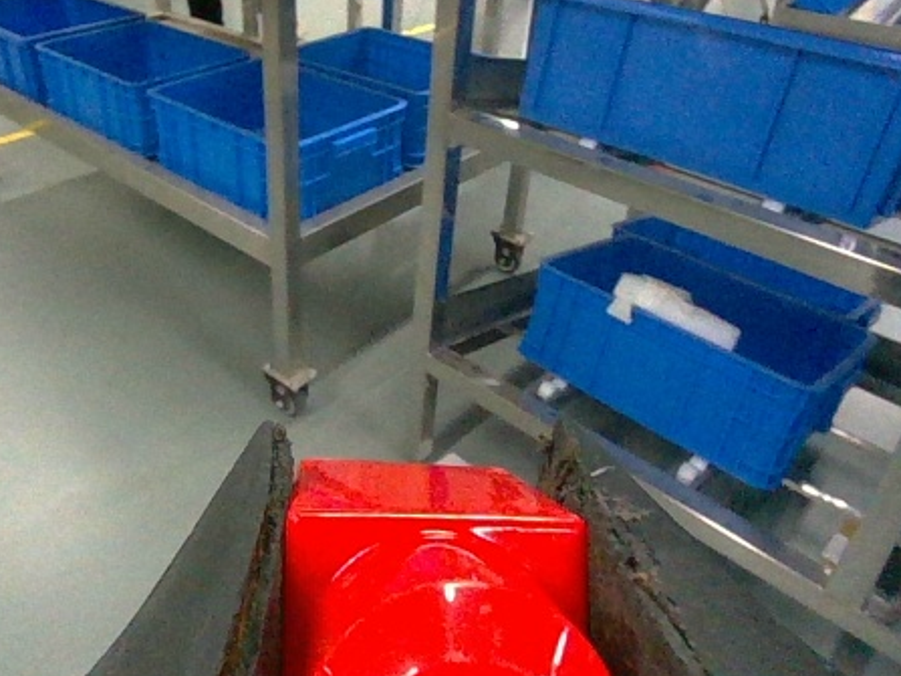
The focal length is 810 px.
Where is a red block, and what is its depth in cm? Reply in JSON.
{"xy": [438, 602], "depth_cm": 7.3}
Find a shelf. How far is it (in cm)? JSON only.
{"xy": [446, 103], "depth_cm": 112.0}
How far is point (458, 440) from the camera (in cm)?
155.7
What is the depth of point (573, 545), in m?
0.08
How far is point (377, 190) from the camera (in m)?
1.57
